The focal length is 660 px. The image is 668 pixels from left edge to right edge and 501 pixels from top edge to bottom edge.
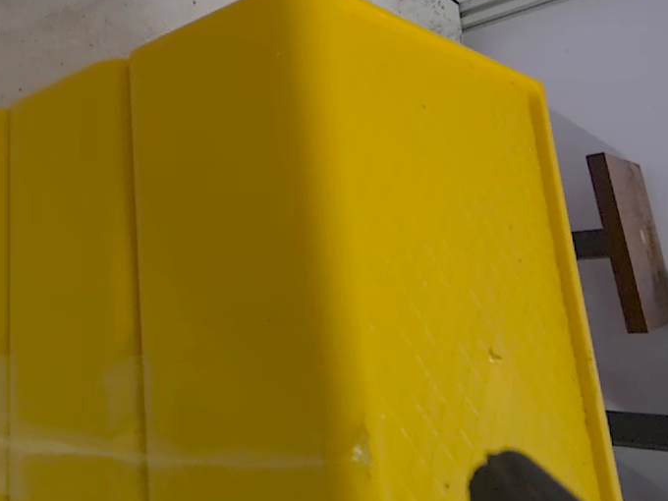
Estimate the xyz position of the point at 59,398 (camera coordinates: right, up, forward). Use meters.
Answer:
(-0.096, -0.049, 0.228)

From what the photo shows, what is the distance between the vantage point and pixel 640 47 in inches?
32.90

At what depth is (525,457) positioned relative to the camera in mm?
111

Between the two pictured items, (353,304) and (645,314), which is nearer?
(353,304)

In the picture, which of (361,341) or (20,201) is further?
(20,201)

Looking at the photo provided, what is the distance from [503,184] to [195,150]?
0.13 metres

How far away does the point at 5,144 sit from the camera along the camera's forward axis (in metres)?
0.24

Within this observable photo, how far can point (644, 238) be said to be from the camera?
76.2 cm

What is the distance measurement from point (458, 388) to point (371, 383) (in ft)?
0.15

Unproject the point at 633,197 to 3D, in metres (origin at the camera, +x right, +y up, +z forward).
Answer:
(0.282, 0.058, 0.757)

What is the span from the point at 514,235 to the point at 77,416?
0.17 meters

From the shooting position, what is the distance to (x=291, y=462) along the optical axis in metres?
0.18

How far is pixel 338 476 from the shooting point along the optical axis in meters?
0.17

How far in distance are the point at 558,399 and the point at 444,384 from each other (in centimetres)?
8.8

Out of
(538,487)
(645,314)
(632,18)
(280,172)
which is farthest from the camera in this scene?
(632,18)

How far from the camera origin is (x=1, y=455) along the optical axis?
0.25 metres

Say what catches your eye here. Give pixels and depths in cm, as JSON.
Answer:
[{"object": "cabinet", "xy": [251, 298], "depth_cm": 18.6}]

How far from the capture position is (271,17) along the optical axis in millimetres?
175
